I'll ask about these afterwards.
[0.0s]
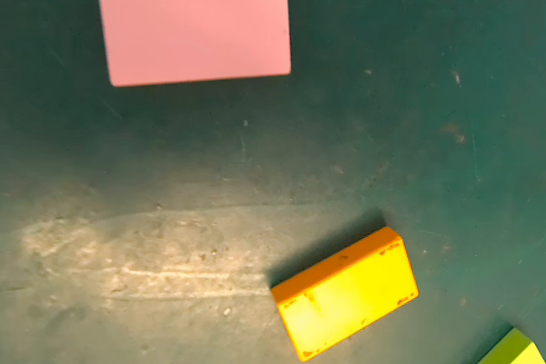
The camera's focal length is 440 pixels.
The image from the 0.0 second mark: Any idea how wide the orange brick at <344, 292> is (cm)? Around 3.2 centimetres across.
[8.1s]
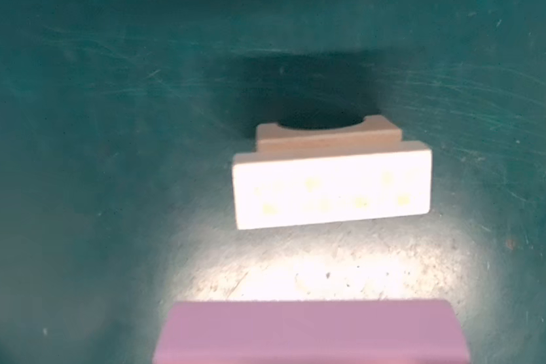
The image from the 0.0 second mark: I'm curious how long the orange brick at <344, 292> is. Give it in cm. I'd say 5.8 centimetres.
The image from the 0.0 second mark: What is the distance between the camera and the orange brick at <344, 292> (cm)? 18.0 centimetres.
